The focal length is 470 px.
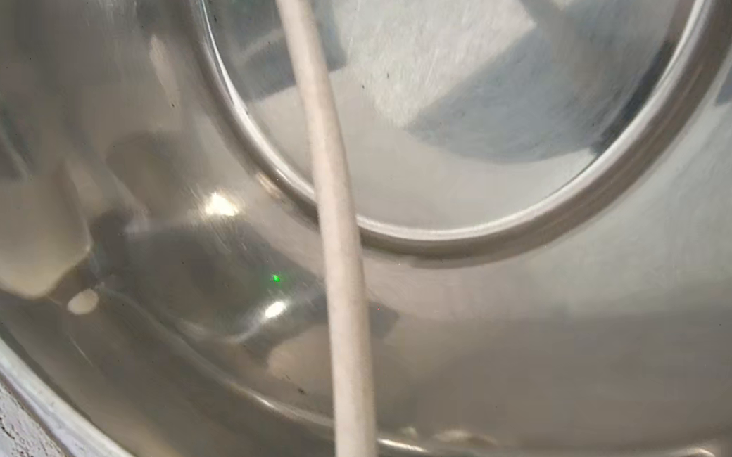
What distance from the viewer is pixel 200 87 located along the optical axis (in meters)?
0.19

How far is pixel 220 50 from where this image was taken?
192 mm

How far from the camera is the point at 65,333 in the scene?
156mm

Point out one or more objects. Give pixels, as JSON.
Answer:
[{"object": "cream spoon", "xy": [331, 165]}]

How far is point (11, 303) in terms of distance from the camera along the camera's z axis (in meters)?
0.15

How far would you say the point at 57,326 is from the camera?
157mm

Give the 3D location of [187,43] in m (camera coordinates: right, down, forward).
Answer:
(-0.072, -0.069, 0.191)

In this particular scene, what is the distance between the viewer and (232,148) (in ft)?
0.64

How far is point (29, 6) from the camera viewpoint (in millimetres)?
168

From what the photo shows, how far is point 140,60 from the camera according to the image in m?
0.19
